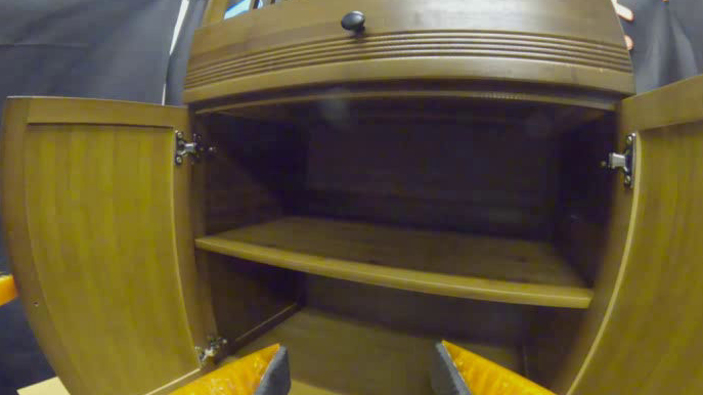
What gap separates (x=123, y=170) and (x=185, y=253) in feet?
0.539

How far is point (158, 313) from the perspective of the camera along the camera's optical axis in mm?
388

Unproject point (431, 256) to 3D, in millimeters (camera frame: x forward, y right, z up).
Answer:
(405, 102, -85)

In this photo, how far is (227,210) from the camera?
0.499 meters

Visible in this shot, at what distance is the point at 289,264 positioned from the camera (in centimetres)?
37.1

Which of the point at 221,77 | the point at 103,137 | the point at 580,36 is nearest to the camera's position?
the point at 580,36

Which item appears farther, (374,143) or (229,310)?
(374,143)

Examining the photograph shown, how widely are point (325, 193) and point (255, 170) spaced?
165mm

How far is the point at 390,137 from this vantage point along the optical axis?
1.987ft

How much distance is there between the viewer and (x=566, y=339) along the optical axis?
0.975ft

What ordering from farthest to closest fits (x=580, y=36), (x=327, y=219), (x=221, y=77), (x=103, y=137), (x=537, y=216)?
(x=327, y=219) > (x=537, y=216) > (x=221, y=77) > (x=103, y=137) > (x=580, y=36)

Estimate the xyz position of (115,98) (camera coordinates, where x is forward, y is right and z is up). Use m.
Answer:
(0.800, -0.749, 0.374)

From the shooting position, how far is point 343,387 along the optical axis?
1.567ft

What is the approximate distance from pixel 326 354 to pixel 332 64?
569 mm

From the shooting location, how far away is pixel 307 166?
67.6 centimetres

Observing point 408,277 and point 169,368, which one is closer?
point 408,277

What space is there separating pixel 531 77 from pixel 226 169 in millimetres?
441

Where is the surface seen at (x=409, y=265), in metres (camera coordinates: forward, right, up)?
(0.365, 0.067, -0.088)

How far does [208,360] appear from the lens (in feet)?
1.493

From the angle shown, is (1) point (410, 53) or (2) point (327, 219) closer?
(1) point (410, 53)

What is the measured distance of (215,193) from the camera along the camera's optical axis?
0.474 meters

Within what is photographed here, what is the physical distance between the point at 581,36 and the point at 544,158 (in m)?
0.313

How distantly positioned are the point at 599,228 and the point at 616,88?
0.540ft
